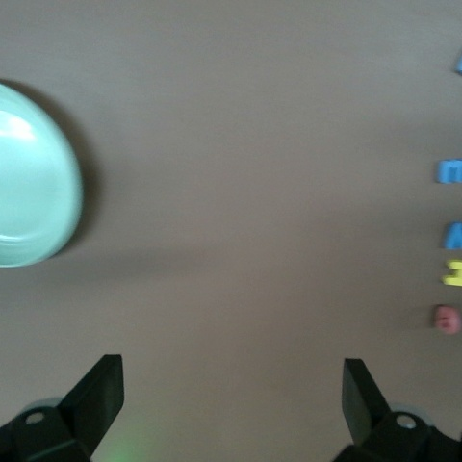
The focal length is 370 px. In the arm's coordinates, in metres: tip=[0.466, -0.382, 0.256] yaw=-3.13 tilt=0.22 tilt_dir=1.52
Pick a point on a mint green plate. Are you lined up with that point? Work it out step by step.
Mint green plate: pixel (13, 175)
Where the gripper would land: (250, 218)
Offset right in the picture ~ -0.252 m
Offset up in the picture ~ 0.054 m
Picture right, in the arm's axes = (cos(yaw), sin(yaw)) = (cos(-3.13), sin(-3.13)) = (-1.000, -0.012)
Picture up, in the arm's axes = (-sin(yaw), cos(yaw)) = (0.012, -1.000)
Move = offset right * picture right + offset up * picture up = -0.252 * (-1.000, -0.012) + 0.054 * (0.012, -1.000) = (0.253, -0.051) m
Target = tip + move = (0.466, -0.382) + (0.253, -0.051) = (0.719, -0.433) m
Distance to move = sqrt(0.253**2 + (-0.051)**2) = 0.258 m
Lined up (within 0.02 m)? 0.258 >= 0.02, so no
